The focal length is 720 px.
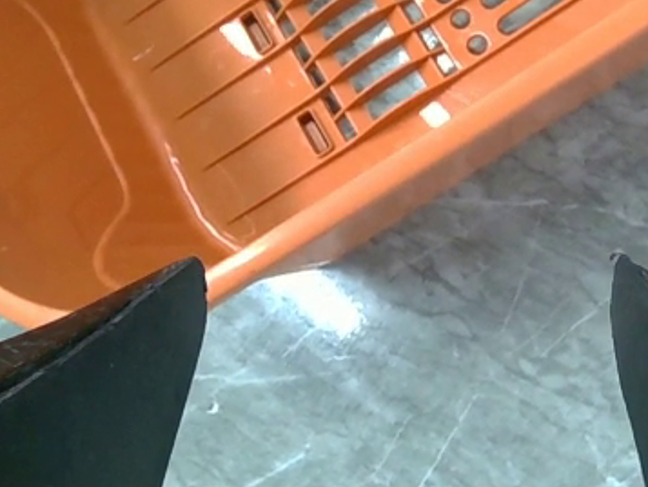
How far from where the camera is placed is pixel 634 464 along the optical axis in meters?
0.33

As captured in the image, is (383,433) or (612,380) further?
(383,433)

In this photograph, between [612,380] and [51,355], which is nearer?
[51,355]

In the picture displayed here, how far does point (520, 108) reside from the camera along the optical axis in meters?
0.18

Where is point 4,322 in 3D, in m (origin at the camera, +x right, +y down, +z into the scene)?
(-0.185, 0.045, 0.453)

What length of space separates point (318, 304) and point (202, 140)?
0.343 feet

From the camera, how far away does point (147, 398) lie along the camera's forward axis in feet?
0.42

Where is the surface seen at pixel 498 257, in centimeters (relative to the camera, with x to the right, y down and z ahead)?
(8.7, 0.7, 34.9)

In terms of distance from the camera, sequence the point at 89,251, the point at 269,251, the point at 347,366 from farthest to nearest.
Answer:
the point at 347,366
the point at 89,251
the point at 269,251

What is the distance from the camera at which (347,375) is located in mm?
376

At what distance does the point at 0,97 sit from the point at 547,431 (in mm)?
285

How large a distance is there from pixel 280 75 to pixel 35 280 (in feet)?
0.55

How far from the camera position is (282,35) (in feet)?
1.21

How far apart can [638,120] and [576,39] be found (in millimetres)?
170

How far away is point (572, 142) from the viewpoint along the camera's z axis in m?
0.34

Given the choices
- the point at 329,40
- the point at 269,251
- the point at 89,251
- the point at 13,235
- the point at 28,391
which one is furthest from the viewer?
the point at 329,40

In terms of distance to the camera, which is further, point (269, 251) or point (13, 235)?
point (13, 235)

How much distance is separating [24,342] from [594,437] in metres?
0.29

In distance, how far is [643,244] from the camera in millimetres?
324

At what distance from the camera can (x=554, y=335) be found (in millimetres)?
339

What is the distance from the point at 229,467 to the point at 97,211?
16.0cm

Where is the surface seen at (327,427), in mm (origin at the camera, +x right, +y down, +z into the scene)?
(3, 95, 379)

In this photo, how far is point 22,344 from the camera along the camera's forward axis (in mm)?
107
